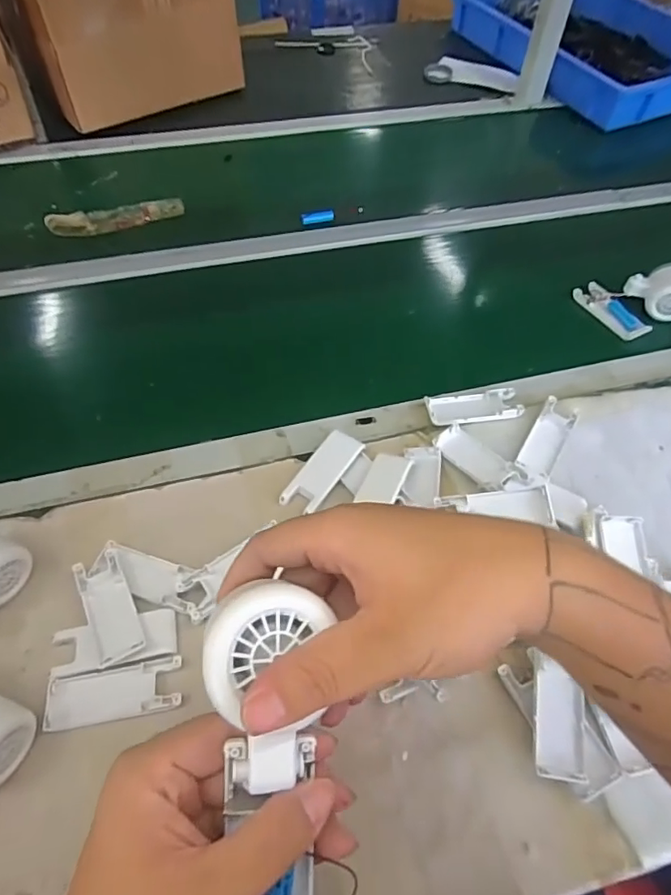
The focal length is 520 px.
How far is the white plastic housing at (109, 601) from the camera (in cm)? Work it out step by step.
Endpoints: (103, 549), (136, 653)
Real span ~ 9.5 cm
Apparent span = sqrt((136 - 103)**2 + (653 - 549)**2) = 109 px
Distance from the camera = focal length * real span / apparent span = 520 * 9.5 / 109 = 45.3 cm
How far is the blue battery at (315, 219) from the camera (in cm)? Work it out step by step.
Endpoints: (301, 220), (334, 215)
Real span ~ 5.2 cm
Apparent span = sqrt((334 - 301)**2 + (220 - 215)**2) = 33 px
Distance from the camera = focal length * real span / apparent span = 520 * 5.2 / 33 = 81.9 cm
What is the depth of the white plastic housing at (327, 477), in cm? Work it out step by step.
Endpoints: (341, 432), (283, 505)
Real span ~ 9.8 cm
Apparent span = sqrt((341 - 283)**2 + (505 - 432)**2) = 93 px
Distance from the camera = focal length * real span / apparent span = 520 * 9.8 / 93 = 54.8 cm
